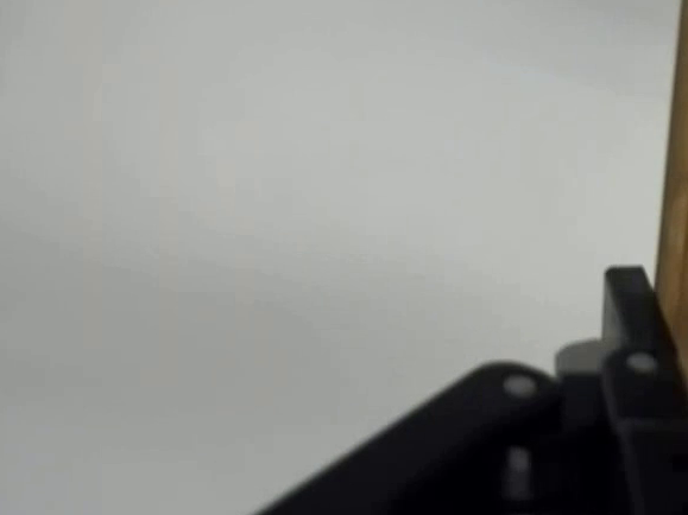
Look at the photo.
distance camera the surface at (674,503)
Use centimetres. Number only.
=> 8.6
